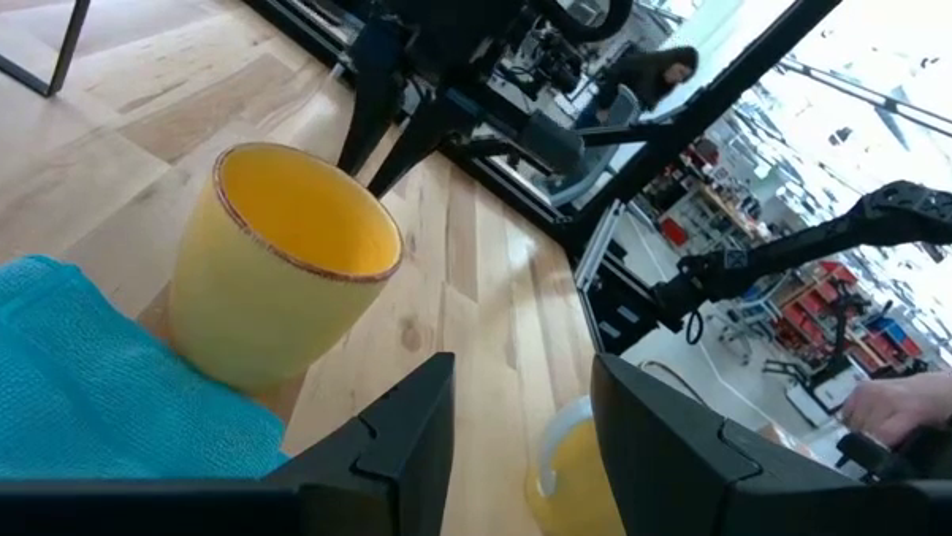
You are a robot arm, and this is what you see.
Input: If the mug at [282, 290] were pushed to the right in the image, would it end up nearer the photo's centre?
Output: Yes.
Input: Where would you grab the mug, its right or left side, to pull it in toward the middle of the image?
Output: Right.
